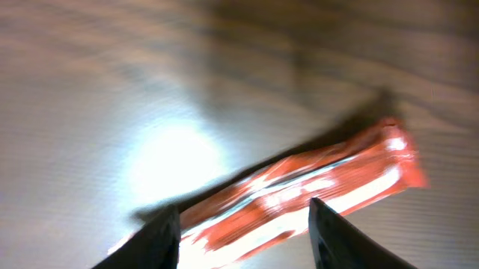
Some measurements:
Project the fingertip-to-red wrapper at (352, 172) vector onto the approach axis: how long is it?
[A] 48 millimetres
[B] 27 millimetres
Answer:
A
For alignment with the red wrapper at (352, 172), would you move the gripper left or right?
[A] right
[B] left
Answer:
A
